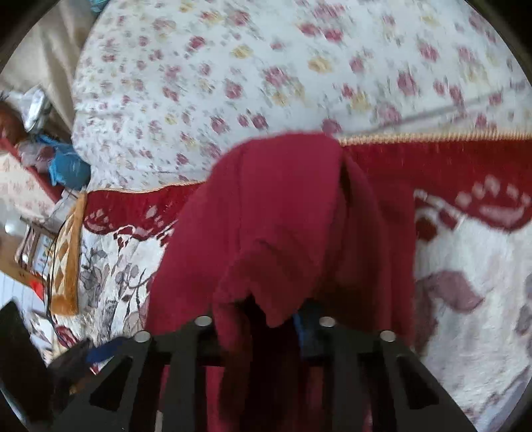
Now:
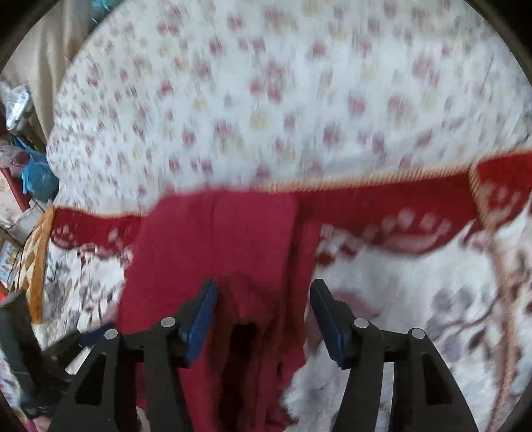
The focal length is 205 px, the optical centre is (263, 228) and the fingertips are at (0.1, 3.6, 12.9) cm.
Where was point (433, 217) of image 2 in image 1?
[515, 187]
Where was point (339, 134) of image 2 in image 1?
[415, 80]
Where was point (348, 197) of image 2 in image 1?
[431, 154]
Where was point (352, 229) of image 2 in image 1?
[446, 194]
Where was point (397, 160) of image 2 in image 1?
[474, 116]
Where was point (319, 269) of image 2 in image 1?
[422, 242]
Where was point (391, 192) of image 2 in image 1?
[472, 152]
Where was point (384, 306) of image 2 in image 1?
[487, 290]
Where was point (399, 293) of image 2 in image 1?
[500, 274]
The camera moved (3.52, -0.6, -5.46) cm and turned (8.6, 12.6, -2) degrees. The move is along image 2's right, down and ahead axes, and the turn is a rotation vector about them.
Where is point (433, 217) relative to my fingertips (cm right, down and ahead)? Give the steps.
Match in image 1: (515, 187)
Lens distortion: too large to triangulate
Estimated depth ≈ 19.7 cm
Right of the camera ≈ 22.0 cm
Down from the camera ≈ -1.4 cm
From the fingertips = (right, down, depth) − fingertips = (22.0, -1.4, 19.7) − (0.1, 3.6, 12.9) = (21.9, -5.0, 6.8) cm
If I closed now, would that point be between the fingertips? no
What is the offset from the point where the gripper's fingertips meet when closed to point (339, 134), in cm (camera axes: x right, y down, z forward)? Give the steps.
Match in image 1: (415, 80)
Lens distortion: too large to triangulate
Estimated depth ≈ 24.4 cm
Right of the camera ≈ 10.4 cm
Down from the camera ≈ -12.8 cm
From the fingertips = (right, down, depth) − fingertips = (10.4, -12.8, 24.4) − (0.1, 3.6, 12.9) = (10.3, -16.4, 11.5) cm
If I closed now, would that point be between the fingertips? no
